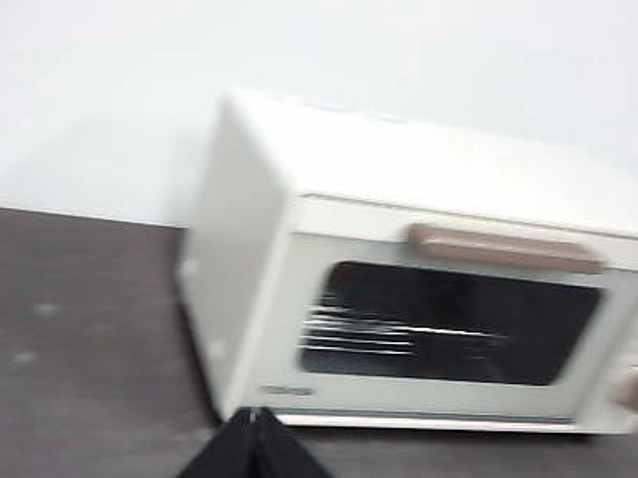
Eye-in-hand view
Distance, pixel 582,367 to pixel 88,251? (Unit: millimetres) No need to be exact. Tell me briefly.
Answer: Around 460 mm.
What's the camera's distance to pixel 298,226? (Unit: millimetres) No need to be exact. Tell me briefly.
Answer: Somewhere near 435 mm.
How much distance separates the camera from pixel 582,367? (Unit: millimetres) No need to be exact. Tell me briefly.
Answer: Approximately 580 mm.
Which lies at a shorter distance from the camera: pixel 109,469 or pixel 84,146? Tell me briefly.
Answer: Pixel 109,469 is closer to the camera.
